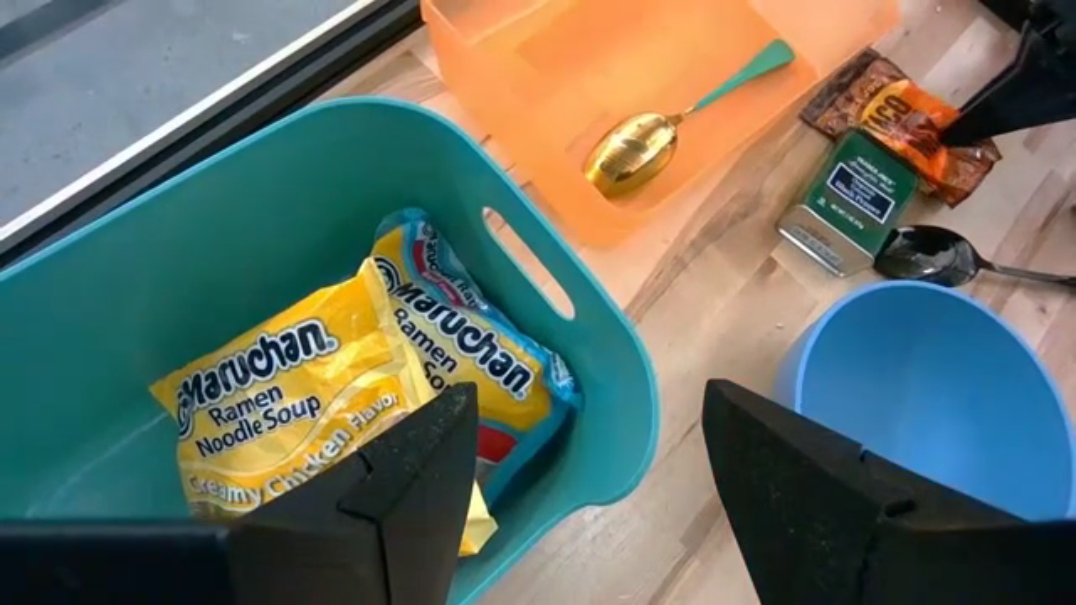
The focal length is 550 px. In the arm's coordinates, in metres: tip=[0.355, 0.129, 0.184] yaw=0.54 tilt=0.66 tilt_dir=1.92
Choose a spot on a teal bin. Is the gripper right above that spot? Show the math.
Teal bin: pixel (555, 320)
Spot straight below the gripper: (518, 443)
Error right in the image ≈ 0.013 m
Error up in the image ≈ 0.051 m
Image right, in the arm's axes = (cos(yaw), sin(yaw)) = (cos(0.54), sin(0.54)) = (0.858, 0.514)
Image up, in the arm's axes = (-sin(yaw), cos(yaw)) = (-0.514, 0.858)
Move = error right · image right + error up · image up = 0.013 · (0.858, 0.514) + 0.051 · (-0.514, 0.858) = (-0.015, 0.050) m
Goal = tip + move = (0.355, 0.129) + (-0.015, 0.050) = (0.340, 0.179) m
Length of the move = √((-0.015)² + 0.050²) = 0.052 m
Lined up (within 0.02 m)? 0.052 ≥ 0.02, so no
